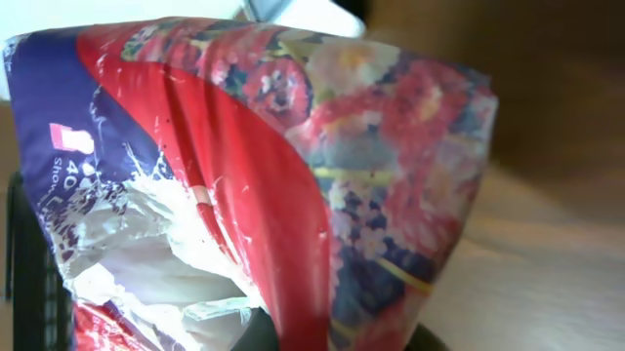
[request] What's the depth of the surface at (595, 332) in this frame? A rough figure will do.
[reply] 146 millimeters.
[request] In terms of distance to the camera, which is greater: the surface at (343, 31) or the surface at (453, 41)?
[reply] The surface at (343, 31).
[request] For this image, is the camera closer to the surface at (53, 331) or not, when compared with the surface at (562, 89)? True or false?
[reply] False.
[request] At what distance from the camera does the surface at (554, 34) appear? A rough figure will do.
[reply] 157 millimeters.
